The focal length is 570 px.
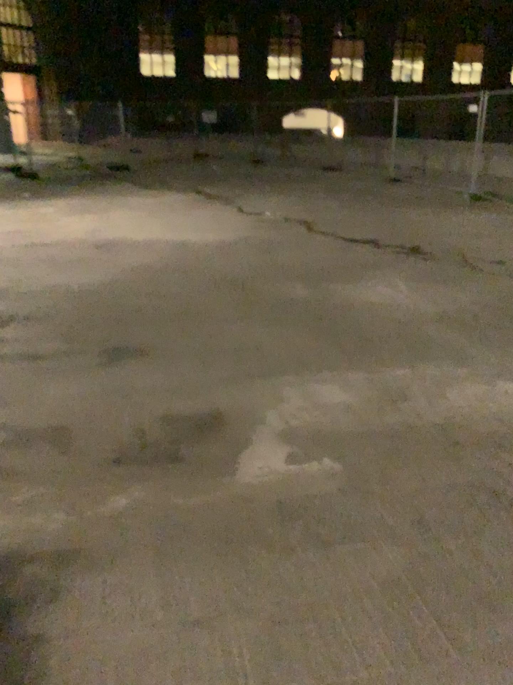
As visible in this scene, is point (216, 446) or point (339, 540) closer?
point (339, 540)

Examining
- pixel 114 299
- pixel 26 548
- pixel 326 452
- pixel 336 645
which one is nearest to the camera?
pixel 336 645

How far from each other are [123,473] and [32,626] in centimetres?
78

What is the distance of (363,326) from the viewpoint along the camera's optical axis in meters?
4.17

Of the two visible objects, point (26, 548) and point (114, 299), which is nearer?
point (26, 548)

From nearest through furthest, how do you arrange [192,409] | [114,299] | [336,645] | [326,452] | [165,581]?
[336,645], [165,581], [326,452], [192,409], [114,299]

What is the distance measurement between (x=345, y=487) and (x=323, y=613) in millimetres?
662

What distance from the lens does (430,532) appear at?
6.61 feet

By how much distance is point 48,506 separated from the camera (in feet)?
6.99

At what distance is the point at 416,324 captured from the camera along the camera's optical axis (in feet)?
13.9

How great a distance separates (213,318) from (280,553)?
256 cm

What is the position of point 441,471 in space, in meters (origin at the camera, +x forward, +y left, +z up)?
(2.39, -0.77, -0.57)

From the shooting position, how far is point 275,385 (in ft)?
10.5

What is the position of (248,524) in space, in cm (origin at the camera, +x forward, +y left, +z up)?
(206, 2, -68)

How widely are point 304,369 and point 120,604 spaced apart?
6.36 ft

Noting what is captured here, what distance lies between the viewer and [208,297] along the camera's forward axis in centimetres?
484

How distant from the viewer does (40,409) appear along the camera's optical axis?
9.40ft

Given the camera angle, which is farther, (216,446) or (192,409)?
(192,409)

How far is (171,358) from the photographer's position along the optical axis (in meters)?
3.53

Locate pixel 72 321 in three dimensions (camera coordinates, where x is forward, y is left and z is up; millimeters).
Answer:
(4207, 1348, 102)

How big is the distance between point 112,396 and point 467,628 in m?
2.02

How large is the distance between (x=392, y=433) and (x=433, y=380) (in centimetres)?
73

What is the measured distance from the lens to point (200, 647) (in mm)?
1560
